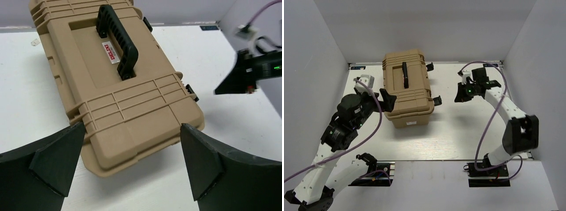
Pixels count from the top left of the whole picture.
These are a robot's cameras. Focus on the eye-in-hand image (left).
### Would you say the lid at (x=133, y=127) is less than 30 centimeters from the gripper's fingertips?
Yes

